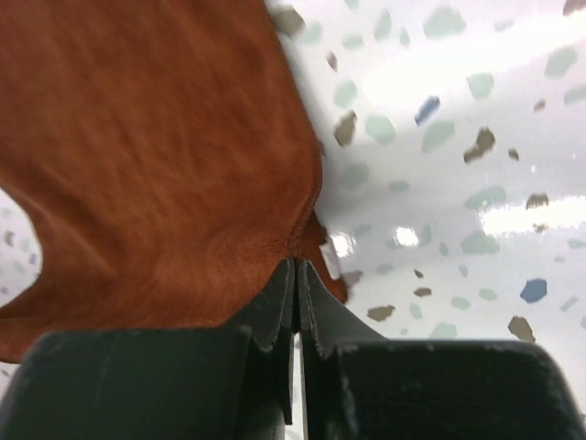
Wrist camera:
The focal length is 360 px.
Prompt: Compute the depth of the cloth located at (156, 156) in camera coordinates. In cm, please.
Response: About 25.5 cm.

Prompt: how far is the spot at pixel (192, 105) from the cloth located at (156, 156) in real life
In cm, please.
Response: About 4.8 cm.

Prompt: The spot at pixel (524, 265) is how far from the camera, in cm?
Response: About 20.0 cm.

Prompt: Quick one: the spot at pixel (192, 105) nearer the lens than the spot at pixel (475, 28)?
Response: No.

